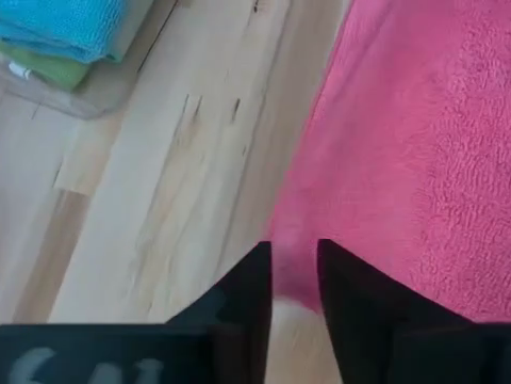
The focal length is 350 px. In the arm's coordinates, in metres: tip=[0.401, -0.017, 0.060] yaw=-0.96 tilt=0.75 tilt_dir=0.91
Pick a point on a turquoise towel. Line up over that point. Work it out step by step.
Turquoise towel: pixel (67, 28)
Spot straight below the gripper: (317, 280)
Error right in the picture ≈ -0.135 m
Error up in the picture ≈ 0.147 m
Picture right, in the arm's axes = (cos(yaw), sin(yaw)) = (cos(-0.96), sin(-0.96)) = (0.574, -0.819)
Picture up, in the arm's axes = (-sin(yaw), cos(yaw)) = (0.819, 0.574)
Move = error right × picture right + error up × picture up = -0.135 × (0.574, -0.819) + 0.147 × (0.819, 0.574) = (0.043, 0.195) m
New position = tip + move = (0.401, -0.017) + (0.043, 0.195) = (0.444, 0.178) m
Length of the move = √(0.043² + 0.195²) = 0.200 m
Lined up already (within 0.02 m)? 0.200 ≥ 0.02, so no
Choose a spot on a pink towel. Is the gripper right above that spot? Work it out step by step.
Pink towel: pixel (443, 175)
Spot straight below the gripper: (317, 280)
Error right in the picture ≈ 0.063 m
Error up in the picture ≈ 0.045 m
Picture right, in the arm's axes = (cos(yaw), sin(yaw)) = (cos(-0.96), sin(-0.96)) = (0.574, -0.819)
Picture up, in the arm's axes = (-sin(yaw), cos(yaw)) = (0.819, 0.574)
Move = error right × picture right + error up × picture up = 0.063 × (0.574, -0.819) + 0.045 × (0.819, 0.574) = (0.073, -0.026) m
New position = tip + move = (0.401, -0.017) + (0.073, -0.026) = (0.474, -0.043) m
Length of the move = √(0.073² + (-0.026)²) = 0.077 m
Lined up (within 0.02 m)? 0.077 ≥ 0.02, so no
